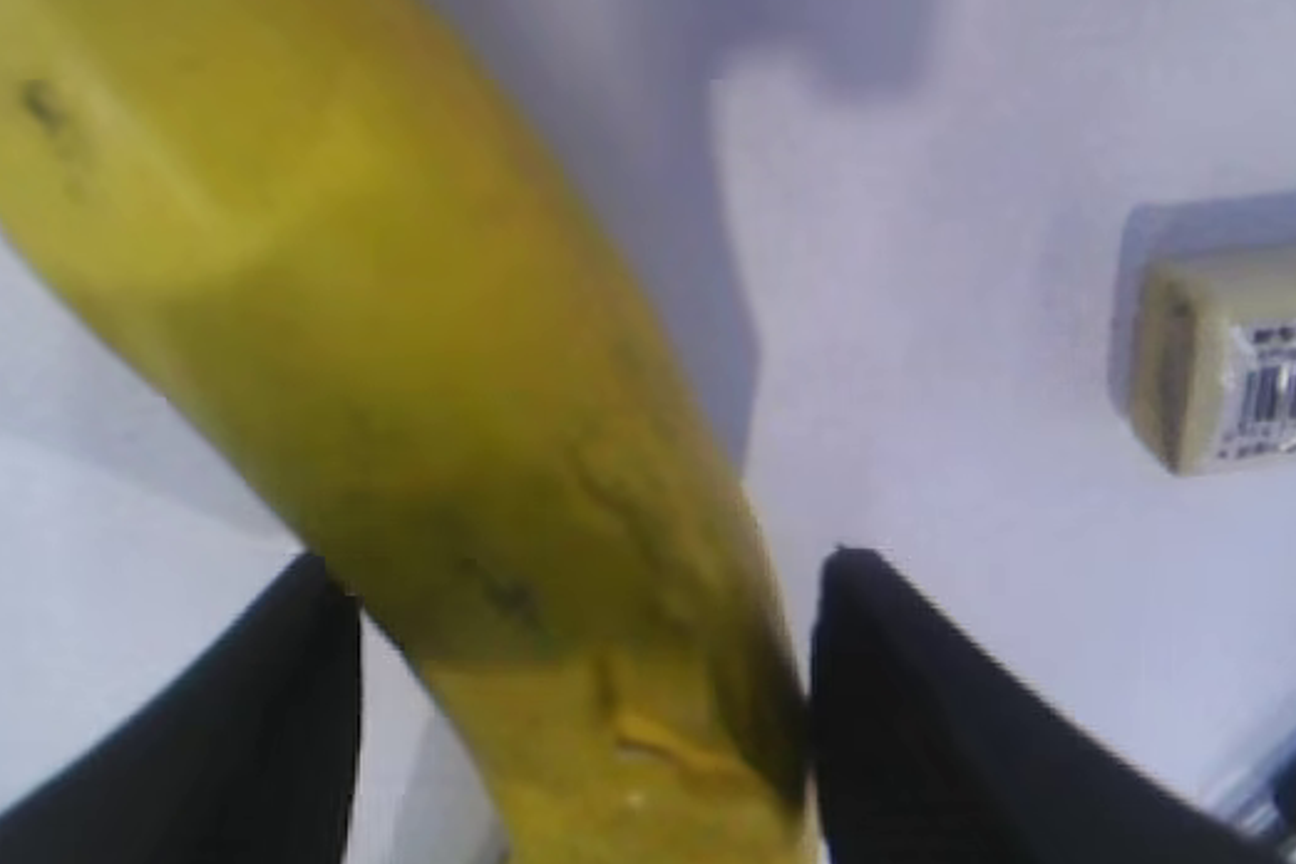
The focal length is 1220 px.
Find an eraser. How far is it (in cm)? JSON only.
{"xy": [1247, 358], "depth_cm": 12.3}
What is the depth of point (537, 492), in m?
0.087
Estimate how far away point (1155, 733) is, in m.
0.162
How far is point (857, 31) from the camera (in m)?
0.116
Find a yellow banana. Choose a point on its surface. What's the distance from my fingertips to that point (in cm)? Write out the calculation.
Where the fingertips would meet: pixel (589, 637), depth ~ 12.0 cm
Yellow banana: pixel (391, 311), depth ~ 8.2 cm
Forward = object depth - fingertip depth = 8.2 - 12.0 = -3.8 cm
Right of the fingertips ~ -1.4 cm
Down from the fingertips ~ -3.2 cm
Straight-line distance = sqrt(forward**2 + right**2 + down**2) = sqrt((-3.8)**2 + (-1.4)**2 + (-3.2)**2) = 5.2 cm
